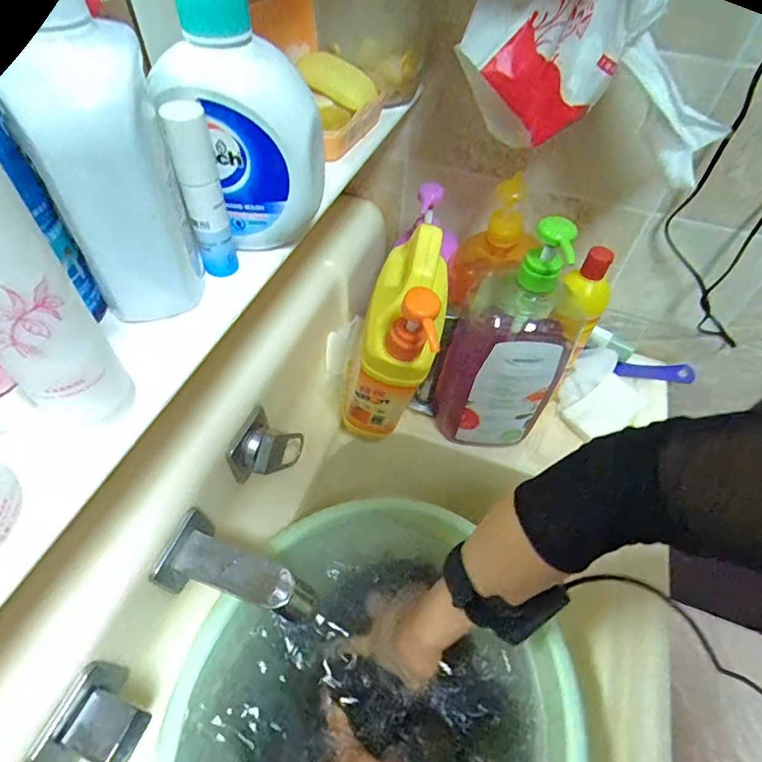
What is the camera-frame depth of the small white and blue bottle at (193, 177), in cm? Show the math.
Edge pixels: (176, 99), (227, 276)
Physical span across the line of sight ≈ 10.5 cm
Span in the image = √((227 − 176)² + (276 − 99)²) = 184 px
Focal length ≈ 460 px
Depth = focal length × physical span ÷ span in the image = 460 × 10.5 ÷ 184 = 26.2 cm
